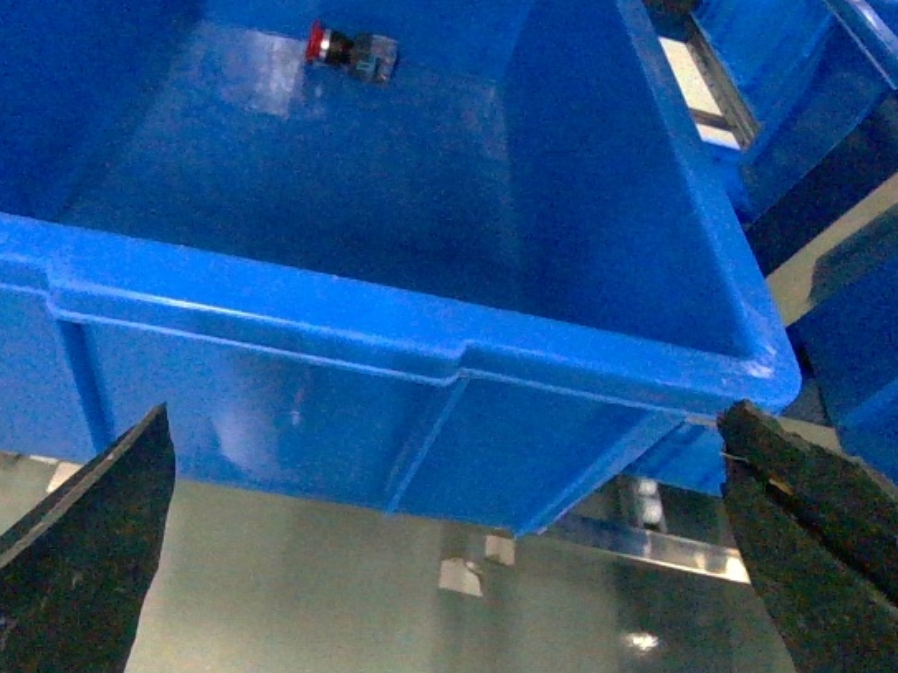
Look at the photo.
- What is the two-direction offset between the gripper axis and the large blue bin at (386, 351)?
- 0.9 cm left, then 4.3 cm down.
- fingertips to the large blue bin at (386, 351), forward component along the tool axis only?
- Approximately 8.8 cm.
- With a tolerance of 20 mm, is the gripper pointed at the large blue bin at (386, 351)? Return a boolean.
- False
